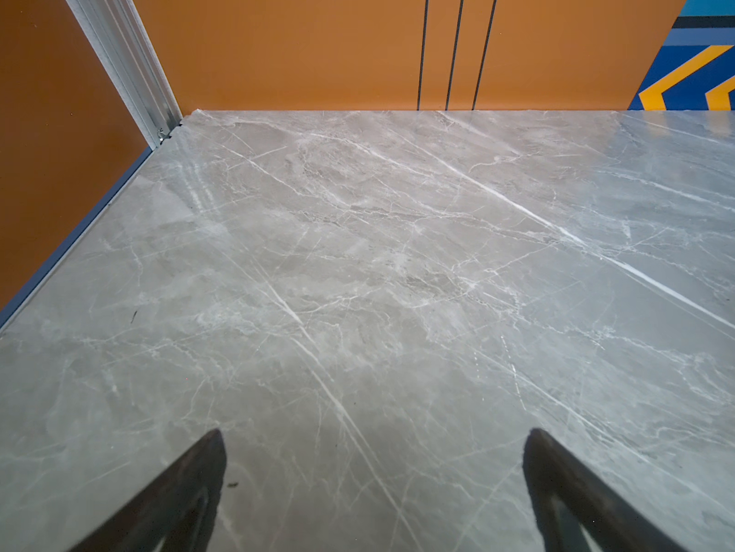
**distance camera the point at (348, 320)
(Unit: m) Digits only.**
0.197

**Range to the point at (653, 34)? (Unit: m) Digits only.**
0.335

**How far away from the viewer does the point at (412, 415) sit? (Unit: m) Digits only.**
0.160

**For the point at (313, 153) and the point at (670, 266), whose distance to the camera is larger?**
point at (313, 153)

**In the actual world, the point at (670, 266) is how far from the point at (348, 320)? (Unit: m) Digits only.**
0.231

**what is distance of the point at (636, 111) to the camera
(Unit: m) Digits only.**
0.354

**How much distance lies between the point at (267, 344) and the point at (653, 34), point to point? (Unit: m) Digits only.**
0.507

